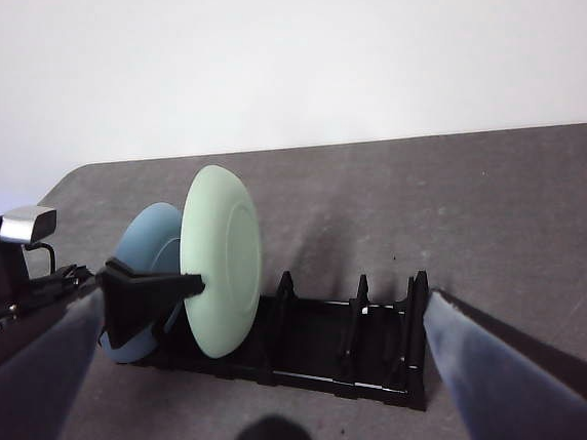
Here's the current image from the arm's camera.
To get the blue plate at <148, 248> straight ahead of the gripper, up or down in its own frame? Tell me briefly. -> It's down in the gripper's frame.
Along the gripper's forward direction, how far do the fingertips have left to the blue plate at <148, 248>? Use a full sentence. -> To be level with the blue plate at <148, 248>, the gripper must still advance 34.3 centimeters.
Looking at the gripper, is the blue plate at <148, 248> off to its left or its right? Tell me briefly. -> The blue plate at <148, 248> lies to the gripper's left.
